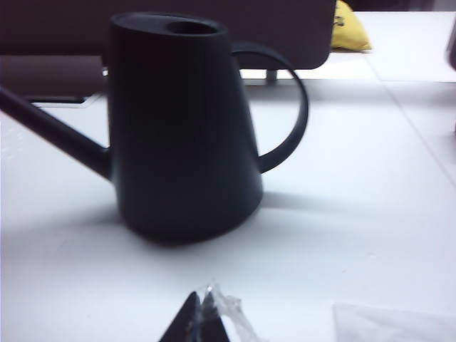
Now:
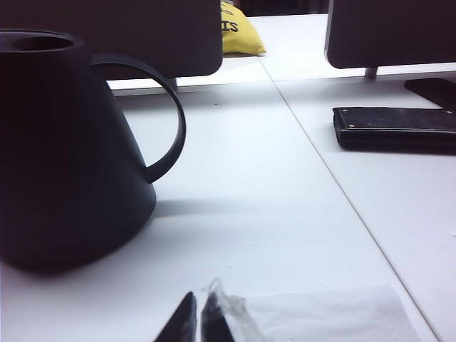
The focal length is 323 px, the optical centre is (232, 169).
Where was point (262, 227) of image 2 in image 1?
[375, 235]
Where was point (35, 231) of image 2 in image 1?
[161, 204]
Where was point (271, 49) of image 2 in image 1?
[377, 46]
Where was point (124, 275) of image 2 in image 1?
[233, 259]
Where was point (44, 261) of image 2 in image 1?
[163, 233]
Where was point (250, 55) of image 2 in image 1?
[354, 51]
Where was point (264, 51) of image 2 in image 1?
[370, 48]
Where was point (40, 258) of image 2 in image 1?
[159, 230]
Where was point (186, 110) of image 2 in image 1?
[287, 103]
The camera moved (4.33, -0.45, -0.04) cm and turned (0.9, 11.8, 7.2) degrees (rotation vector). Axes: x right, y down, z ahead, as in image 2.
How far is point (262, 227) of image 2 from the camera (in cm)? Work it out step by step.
Match in image 1: (375, 235)
Lens distortion: small
Corrected for the turn = (375, 235) rotated by (-0.9, -11.8, -7.2) degrees = (308, 222)
Shift in x = 308 - 262 = 46 px
Pixels from centre = 308 - 232 = 76 px
Depth = (focal length * move right - pixels from centre * move ahead) / shift = (323 * 4.33 - 76 * (-0.04)) / 46 = (1398.59 - (-3.04)) / 46 = 1401.63 / 46 = 30.5 cm
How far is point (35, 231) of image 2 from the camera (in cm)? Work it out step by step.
Match in image 1: (161, 204)
Lens distortion: small
Corrected for the turn = (161, 204) rotated by (-0.9, -11.8, -7.2) degrees = (93, 225)
Shift in x = 93 - 35 = 58 px
Pixels from centre = 93 - 232 = -139 px
Depth = (focal length * move right - pixels from centre * move ahead) / shift = (323 * 4.33 - (-139) * (-0.04)) / 58 = (1398.59 - 5.56) / 58 = 1393.03 / 58 = 24.0 cm
